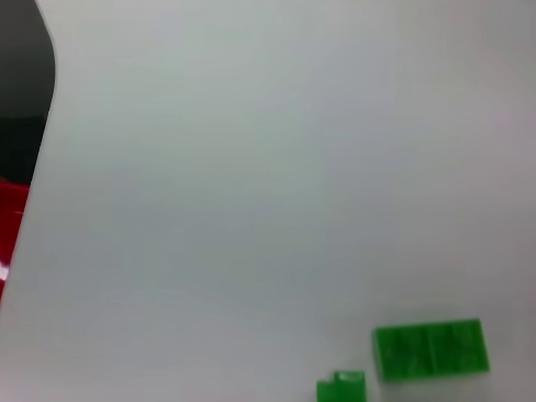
Prompt: will need to grip the block at pixel (449,349), how wide is it
I need it in mm.
Response: 17mm.

Prompt: How long is the block at pixel (449,349) at its longest point? I need it in mm.
Response: 36mm.

